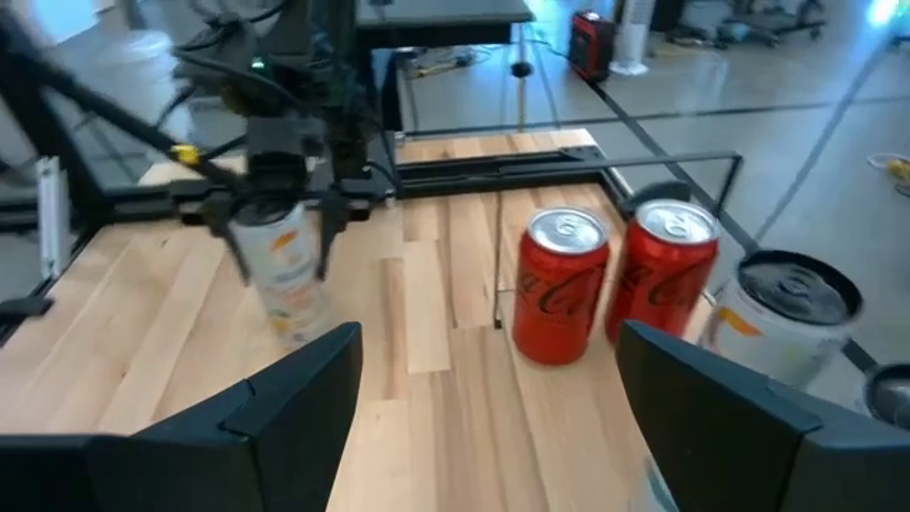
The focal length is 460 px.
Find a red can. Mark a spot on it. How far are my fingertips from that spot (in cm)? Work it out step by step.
Where the fingertips would meet: at (496, 336), depth ≈ 10.9 cm
Red can: at (563, 249), depth ≈ 30.9 cm
Ahead = object depth - fingertip depth = 30.9 - 10.9 = 20.0 cm
Right of the fingertips ≈ 6.5 cm
Down from the fingertips ≈ -2.4 cm
Total distance = sqrt(ahead^2 + right^2 + down^2) = sqrt(20.0^2 + 6.5^2 + (-2.4)^2) = 21.2 cm
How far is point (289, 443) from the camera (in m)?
0.07
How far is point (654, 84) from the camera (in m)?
3.18
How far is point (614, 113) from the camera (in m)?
2.84
